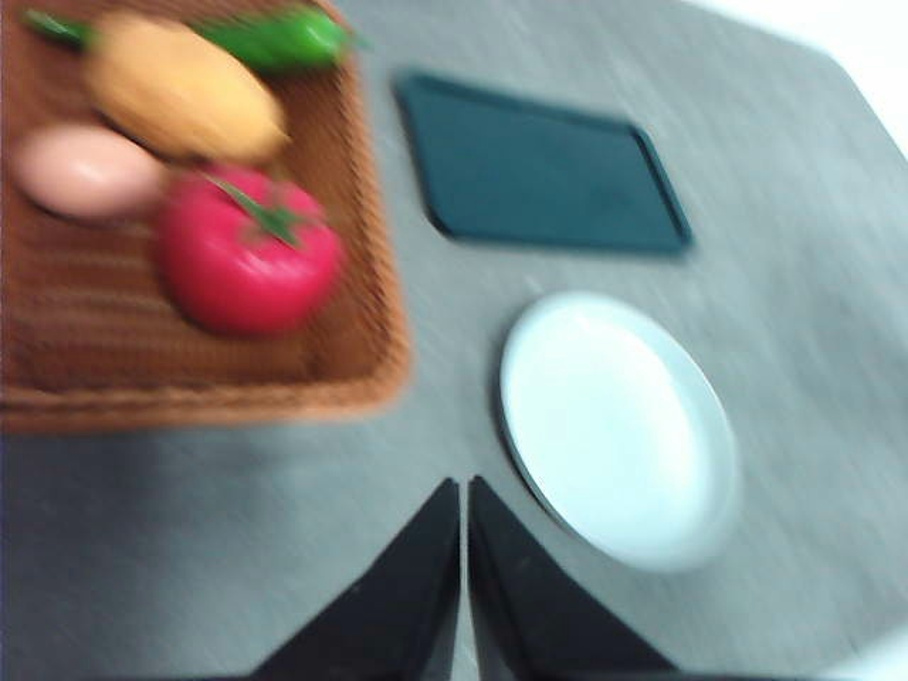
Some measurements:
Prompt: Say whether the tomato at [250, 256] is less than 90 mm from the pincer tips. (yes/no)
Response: No.

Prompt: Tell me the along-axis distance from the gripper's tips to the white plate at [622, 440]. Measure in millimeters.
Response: Estimated 275 mm.

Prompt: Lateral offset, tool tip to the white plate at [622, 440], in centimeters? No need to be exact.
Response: Just about 10 cm right.

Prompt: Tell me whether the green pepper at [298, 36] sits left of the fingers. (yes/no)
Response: Yes.

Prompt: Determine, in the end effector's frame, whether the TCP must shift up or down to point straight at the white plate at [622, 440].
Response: In the gripper's frame, pointing straight at the white plate at [622, 440] requires the gripper to move down.

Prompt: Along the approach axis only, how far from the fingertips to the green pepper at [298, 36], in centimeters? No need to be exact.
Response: Looks like 31 cm.

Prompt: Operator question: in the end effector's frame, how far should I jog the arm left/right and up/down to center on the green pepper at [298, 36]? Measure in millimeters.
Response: It's 97 mm left and 105 mm up in the gripper's frame.

